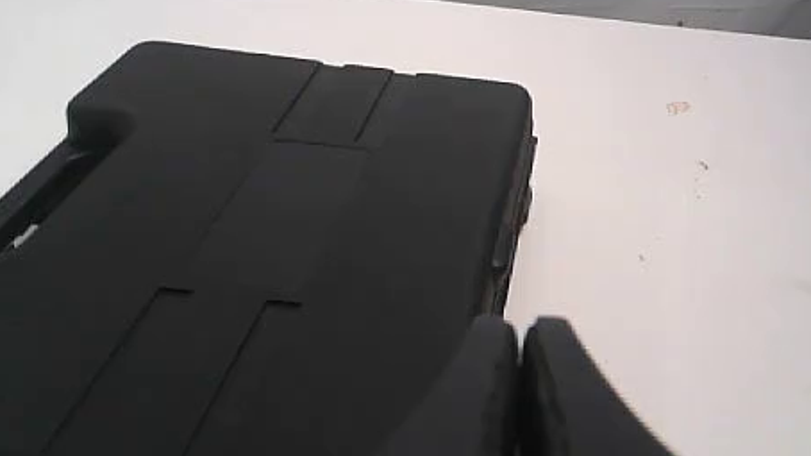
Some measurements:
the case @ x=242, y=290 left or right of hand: left
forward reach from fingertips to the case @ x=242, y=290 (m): 0.17
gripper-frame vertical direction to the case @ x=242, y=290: down
